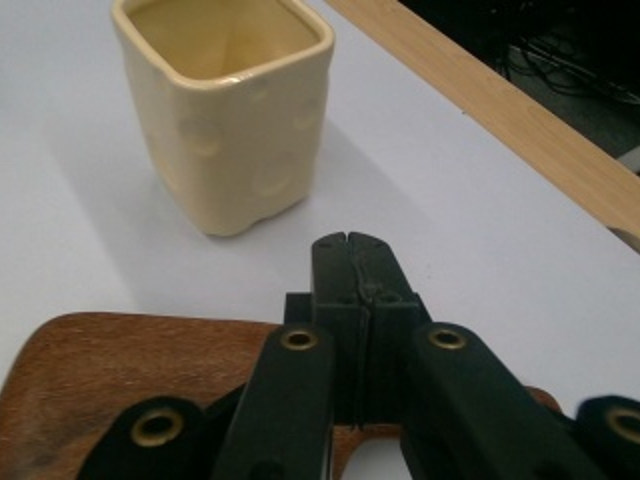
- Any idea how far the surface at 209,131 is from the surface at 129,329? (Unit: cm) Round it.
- 9 cm
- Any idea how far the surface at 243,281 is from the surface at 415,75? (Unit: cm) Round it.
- 24 cm
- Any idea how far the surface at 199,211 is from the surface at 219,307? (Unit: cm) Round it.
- 5 cm
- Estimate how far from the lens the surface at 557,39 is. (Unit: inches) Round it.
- 63 in
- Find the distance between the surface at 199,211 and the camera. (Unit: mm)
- 231 mm
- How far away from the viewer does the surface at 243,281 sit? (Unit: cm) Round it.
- 24 cm
